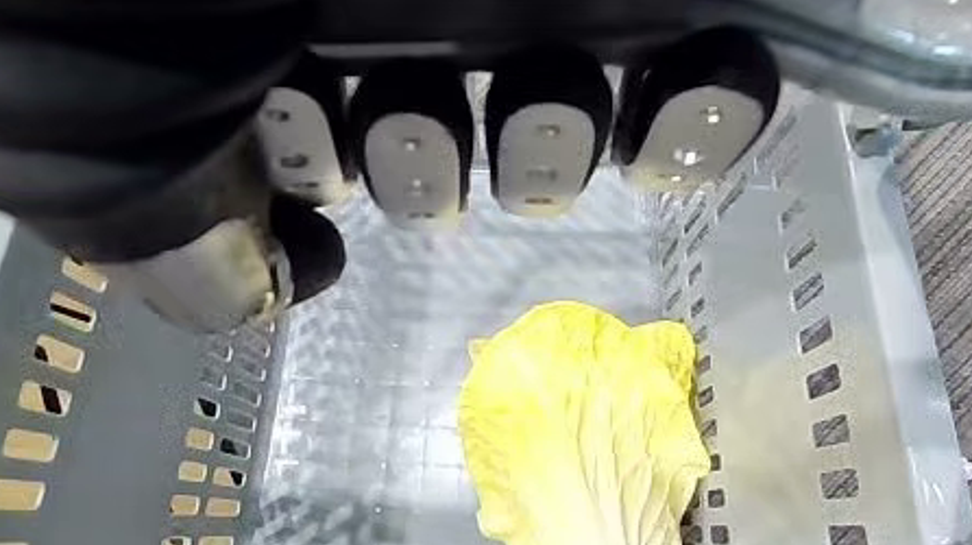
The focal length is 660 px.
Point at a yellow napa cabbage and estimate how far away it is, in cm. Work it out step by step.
Position in the image: (593, 495)
Edges: (478, 516), (683, 516)
Apparent size = 683 − 478 = 205 px
Real size ≈ 7.7 cm
Distance from the camera = focal length × real size / apparent size = 660 × 7.7 / 205 = 24.8 cm
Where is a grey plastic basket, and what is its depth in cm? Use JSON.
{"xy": [27, 428], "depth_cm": 18.1}
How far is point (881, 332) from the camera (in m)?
0.143
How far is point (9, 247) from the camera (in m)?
0.174
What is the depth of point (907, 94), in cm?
7.7
